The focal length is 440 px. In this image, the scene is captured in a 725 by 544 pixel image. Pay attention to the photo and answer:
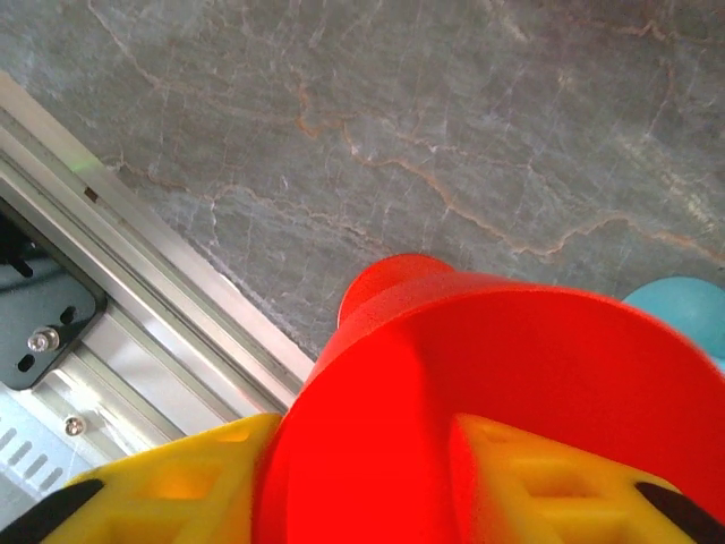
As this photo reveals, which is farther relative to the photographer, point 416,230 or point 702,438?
point 416,230

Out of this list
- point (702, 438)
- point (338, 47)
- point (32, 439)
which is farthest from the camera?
point (32, 439)

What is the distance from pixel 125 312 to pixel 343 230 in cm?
12.6

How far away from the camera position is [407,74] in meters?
0.22

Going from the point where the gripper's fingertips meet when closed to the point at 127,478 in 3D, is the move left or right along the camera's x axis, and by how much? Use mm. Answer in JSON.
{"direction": "left", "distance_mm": 36}

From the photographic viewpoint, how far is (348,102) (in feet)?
0.73

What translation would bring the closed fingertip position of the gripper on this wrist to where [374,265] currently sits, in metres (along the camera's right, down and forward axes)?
(0.003, -0.036, 0.133)

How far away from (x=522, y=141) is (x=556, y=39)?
52mm

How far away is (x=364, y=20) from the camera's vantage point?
219 millimetres

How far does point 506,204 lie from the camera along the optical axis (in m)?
0.23

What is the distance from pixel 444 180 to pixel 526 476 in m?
0.17

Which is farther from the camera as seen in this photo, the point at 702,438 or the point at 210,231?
the point at 210,231

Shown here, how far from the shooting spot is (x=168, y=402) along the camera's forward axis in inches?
9.37

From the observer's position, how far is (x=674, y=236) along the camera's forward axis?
8.95 inches

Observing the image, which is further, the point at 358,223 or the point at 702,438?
the point at 358,223

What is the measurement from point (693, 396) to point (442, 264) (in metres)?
0.14

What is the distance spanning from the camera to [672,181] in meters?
0.23

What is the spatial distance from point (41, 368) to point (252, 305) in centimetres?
11.5

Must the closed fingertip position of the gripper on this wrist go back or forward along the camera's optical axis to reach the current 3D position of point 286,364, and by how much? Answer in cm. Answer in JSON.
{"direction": "forward", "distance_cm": 14.2}

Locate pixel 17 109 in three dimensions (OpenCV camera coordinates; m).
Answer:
(-0.180, -0.082, 0.227)

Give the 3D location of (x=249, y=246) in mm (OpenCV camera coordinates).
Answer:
(-61, -11, 231)

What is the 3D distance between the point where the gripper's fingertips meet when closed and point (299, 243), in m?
0.15

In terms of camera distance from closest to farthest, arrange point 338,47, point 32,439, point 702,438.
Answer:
point 702,438 < point 338,47 < point 32,439

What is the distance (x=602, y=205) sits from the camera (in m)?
0.23

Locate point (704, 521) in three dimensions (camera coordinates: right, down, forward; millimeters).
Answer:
(42, 32, 55)

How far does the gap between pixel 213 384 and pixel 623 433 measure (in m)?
0.20

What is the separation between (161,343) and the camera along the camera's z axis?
9.32 inches
